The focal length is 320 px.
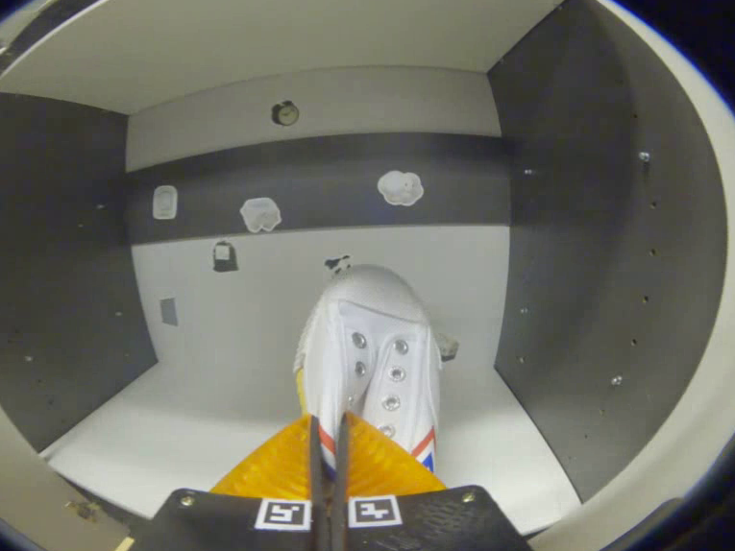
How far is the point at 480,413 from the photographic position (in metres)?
0.276

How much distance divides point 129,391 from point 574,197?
1.730 ft

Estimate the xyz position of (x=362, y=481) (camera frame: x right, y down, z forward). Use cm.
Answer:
(0.1, 7.7, 8.1)

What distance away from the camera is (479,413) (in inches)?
10.91

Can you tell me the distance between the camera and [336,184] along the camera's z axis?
1.065 feet

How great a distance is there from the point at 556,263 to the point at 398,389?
7.61 inches

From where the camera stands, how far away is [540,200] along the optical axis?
0.257m

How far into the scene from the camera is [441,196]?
0.329 m

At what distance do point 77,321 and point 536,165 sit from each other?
516 mm

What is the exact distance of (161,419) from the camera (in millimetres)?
241

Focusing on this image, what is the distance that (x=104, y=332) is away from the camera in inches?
10.50

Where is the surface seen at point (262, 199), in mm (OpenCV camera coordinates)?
(-116, -100, 326)

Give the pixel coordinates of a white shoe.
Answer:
(371, 355)

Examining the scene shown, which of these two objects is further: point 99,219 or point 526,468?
point 99,219

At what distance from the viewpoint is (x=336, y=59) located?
27.6cm

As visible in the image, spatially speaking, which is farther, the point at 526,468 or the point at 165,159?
the point at 165,159

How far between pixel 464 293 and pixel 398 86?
28.8 cm
